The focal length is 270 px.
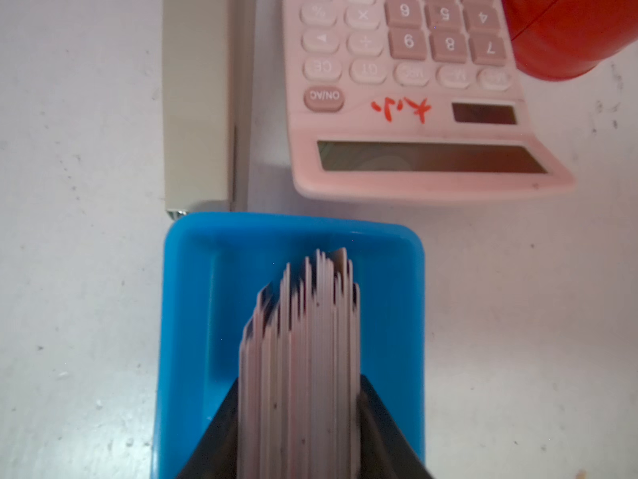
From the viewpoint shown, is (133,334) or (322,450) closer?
(322,450)

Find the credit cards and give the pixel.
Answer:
[301,332]

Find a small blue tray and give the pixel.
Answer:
(193, 290)

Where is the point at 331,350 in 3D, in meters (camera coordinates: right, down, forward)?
(0.003, 0.029, 0.076)

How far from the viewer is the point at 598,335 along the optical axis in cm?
17.0

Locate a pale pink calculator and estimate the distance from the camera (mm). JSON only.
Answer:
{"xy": [405, 124], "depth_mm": 122}

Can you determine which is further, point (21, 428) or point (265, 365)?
point (21, 428)

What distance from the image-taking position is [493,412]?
0.153 m

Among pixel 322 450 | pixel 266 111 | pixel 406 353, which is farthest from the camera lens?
pixel 266 111

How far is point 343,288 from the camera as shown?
0.267 feet

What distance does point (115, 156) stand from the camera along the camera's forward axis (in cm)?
12.2

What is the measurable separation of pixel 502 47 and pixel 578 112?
0.254 ft

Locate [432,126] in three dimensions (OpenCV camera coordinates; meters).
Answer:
(0.050, -0.047, 0.125)

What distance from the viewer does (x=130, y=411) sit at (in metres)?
0.116

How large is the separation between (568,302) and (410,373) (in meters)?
0.129

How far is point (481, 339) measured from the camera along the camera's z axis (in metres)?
0.154

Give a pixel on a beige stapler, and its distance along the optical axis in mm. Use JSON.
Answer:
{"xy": [197, 104], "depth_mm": 93}

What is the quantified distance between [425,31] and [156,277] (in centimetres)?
17.3

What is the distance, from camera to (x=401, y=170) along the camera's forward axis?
108 mm

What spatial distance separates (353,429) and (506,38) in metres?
0.185

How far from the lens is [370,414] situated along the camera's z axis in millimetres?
74
